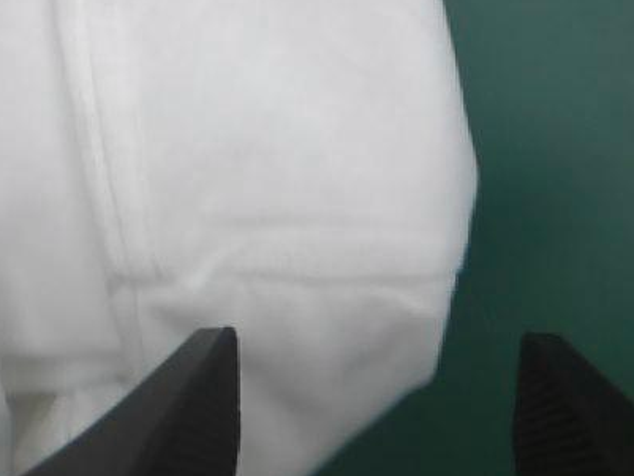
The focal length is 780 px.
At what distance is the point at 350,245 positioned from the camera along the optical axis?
0.14m

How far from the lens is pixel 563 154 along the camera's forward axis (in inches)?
7.06

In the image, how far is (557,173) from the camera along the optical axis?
0.593 feet

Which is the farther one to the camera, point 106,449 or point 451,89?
point 451,89

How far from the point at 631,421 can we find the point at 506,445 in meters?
0.11

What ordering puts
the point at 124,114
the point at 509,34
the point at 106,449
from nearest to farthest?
the point at 106,449
the point at 124,114
the point at 509,34

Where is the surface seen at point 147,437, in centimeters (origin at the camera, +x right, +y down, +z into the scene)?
(-1.8, 2.2, 9.0)

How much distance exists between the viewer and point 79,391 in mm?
158

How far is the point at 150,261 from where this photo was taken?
0.14 metres

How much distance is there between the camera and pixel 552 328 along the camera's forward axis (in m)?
0.19

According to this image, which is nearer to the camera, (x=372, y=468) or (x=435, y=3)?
(x=435, y=3)

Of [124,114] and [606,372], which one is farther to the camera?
[606,372]

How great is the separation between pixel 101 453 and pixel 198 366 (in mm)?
21

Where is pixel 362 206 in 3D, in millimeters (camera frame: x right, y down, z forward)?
(8, -6, 142)

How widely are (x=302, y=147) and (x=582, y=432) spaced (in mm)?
72

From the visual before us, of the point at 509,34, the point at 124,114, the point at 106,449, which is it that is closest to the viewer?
the point at 106,449

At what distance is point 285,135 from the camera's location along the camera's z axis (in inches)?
5.52

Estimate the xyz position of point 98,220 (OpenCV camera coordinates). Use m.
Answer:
(-0.039, -0.003, 0.142)

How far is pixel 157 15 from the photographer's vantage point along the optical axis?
5.45 inches

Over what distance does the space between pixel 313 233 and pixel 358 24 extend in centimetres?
4.0

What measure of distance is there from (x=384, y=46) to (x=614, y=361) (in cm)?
10.0

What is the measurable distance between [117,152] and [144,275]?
0.88 inches

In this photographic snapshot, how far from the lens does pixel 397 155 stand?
143 mm
